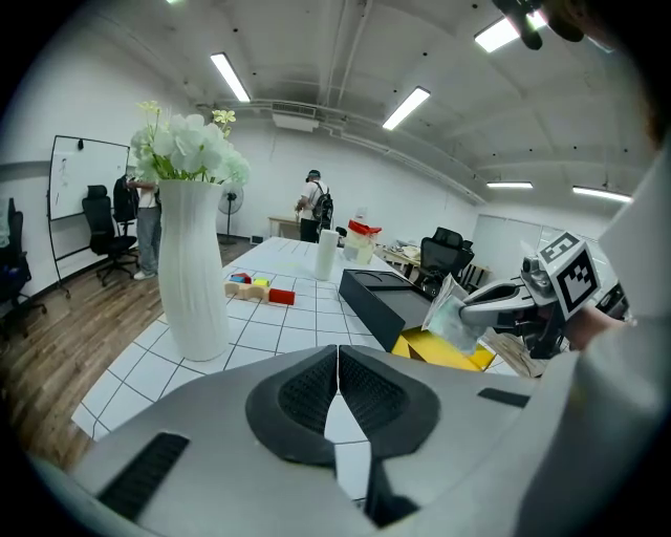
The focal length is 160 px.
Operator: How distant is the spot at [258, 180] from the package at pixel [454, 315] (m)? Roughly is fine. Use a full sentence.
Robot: The distance of the package at pixel [454, 315] from the spot at [258, 180] is about 4.2 m.
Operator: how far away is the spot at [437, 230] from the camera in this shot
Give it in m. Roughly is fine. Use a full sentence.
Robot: From the viewpoint of this photo, the spot at [437, 230] is 1.5 m away.
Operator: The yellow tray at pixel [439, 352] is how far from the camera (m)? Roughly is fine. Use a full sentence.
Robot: The distance between the camera and the yellow tray at pixel [439, 352] comes out to 0.3 m.
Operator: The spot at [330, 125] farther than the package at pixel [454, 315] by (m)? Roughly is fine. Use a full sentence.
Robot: From the viewpoint, the spot at [330, 125] is farther than the package at pixel [454, 315] by approximately 2.5 m.
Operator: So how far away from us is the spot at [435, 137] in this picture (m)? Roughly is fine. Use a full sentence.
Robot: From the lens, the spot at [435, 137] is about 2.8 m away.
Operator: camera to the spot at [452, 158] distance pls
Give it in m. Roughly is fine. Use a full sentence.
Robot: The spot at [452, 158] is at a depth of 3.1 m.
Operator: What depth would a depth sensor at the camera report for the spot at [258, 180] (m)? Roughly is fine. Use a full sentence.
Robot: In camera coordinates, the spot at [258, 180] has a depth of 3.2 m.
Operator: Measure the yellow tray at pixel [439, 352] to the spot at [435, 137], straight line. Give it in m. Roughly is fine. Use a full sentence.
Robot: A string stretched from the yellow tray at pixel [439, 352] to the spot at [435, 137] would measure 4.7 m.
